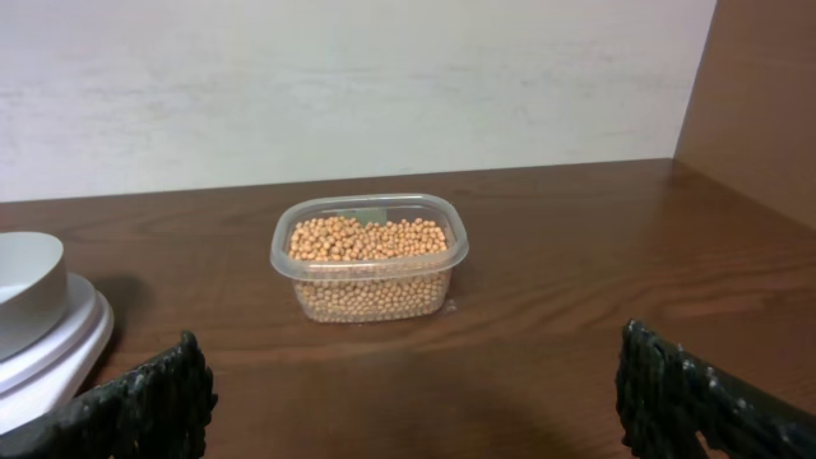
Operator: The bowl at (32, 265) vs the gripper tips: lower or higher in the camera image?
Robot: higher
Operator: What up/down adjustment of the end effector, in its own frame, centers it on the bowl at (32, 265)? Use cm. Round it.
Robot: 8 down
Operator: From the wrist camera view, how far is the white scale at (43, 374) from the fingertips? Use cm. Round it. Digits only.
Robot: 31
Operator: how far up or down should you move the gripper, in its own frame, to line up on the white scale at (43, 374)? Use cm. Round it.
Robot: 13 down
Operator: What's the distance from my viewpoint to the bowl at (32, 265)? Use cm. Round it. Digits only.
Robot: 29
